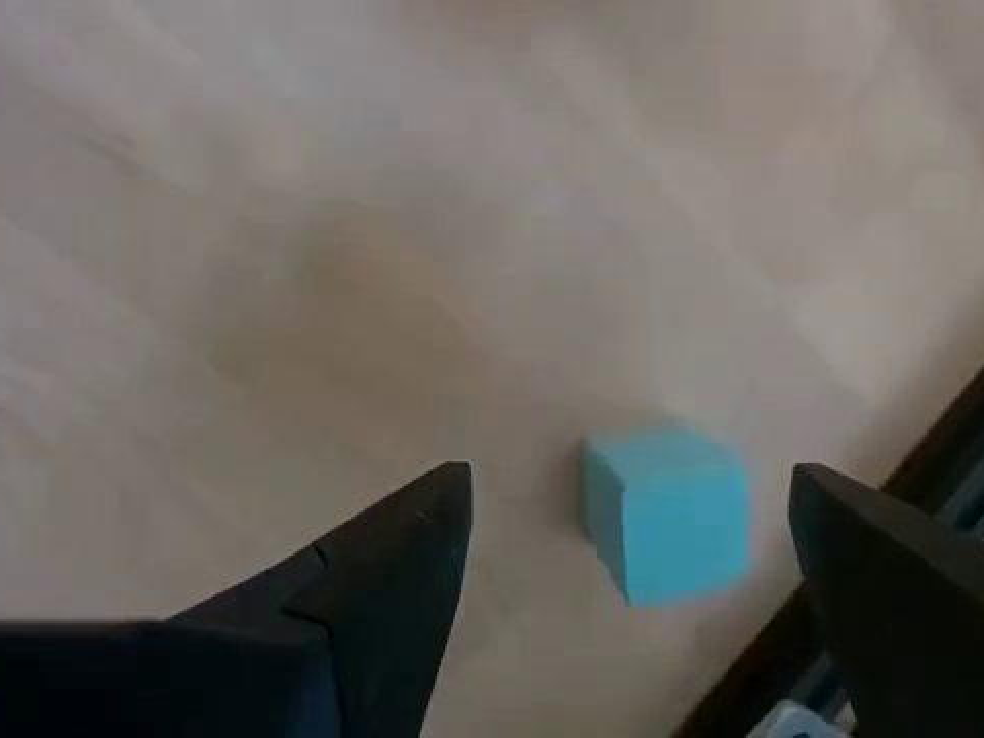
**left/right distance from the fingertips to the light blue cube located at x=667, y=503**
right by 1cm

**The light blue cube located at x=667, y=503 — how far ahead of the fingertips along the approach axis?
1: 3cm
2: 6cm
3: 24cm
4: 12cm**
1

